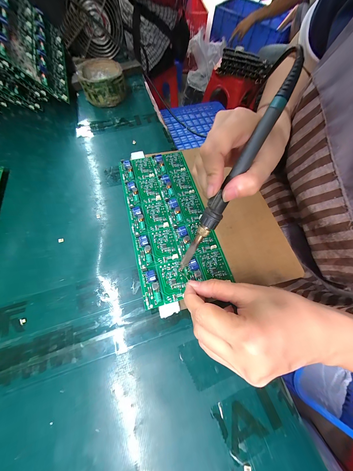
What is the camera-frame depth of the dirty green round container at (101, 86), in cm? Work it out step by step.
Edges: (78, 80), (125, 80)
Physical size across the view ≈ 9.8 cm
Apparent size = 125 - 78 = 47 px
Focal length ≈ 160 px
Depth = focal length * physical size / apparent size = 160 * 9.8 / 47 = 33.4 cm
